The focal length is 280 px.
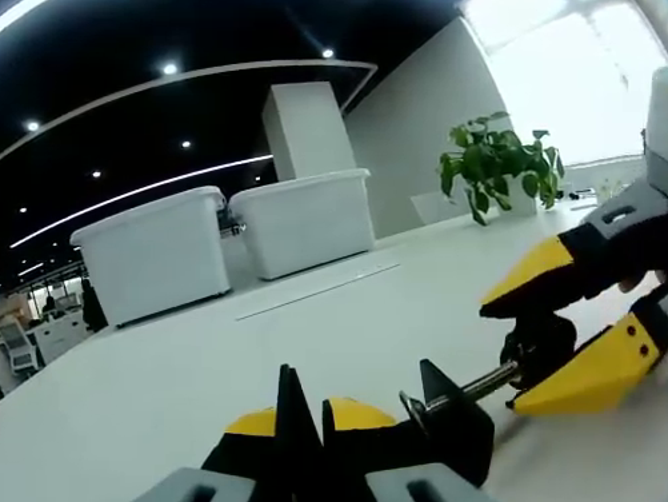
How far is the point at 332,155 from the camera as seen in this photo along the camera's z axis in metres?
3.059

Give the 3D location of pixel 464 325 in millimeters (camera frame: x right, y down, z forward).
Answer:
(102, 55, 195)

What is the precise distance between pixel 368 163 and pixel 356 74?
1446 millimetres

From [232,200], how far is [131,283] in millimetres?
341

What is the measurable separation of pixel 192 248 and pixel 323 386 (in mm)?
572

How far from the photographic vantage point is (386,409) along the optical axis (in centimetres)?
12.4

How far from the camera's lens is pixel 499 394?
10.7 cm

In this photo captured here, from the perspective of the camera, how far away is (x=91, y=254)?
1.639 ft

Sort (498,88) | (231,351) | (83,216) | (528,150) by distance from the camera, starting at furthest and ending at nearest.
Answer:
1. (83,216)
2. (498,88)
3. (528,150)
4. (231,351)

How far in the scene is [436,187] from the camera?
10.345 feet

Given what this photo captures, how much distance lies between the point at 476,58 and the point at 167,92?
3.357m

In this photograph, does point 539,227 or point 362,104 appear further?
point 362,104

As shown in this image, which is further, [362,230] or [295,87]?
[295,87]

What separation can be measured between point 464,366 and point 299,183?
0.641m

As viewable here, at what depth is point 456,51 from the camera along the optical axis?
2.179 meters

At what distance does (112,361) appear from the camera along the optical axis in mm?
291

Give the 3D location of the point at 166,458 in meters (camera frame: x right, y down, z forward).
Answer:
(-0.089, 0.112, 0.100)

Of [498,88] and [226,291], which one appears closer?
[226,291]

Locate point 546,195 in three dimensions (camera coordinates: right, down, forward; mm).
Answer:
(626, -171, 641)

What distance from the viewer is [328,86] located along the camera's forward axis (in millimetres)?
3095

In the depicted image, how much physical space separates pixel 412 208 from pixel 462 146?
117.47 inches

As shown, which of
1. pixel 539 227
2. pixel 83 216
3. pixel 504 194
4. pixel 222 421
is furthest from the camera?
pixel 83 216

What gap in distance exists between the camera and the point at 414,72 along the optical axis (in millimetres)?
2845
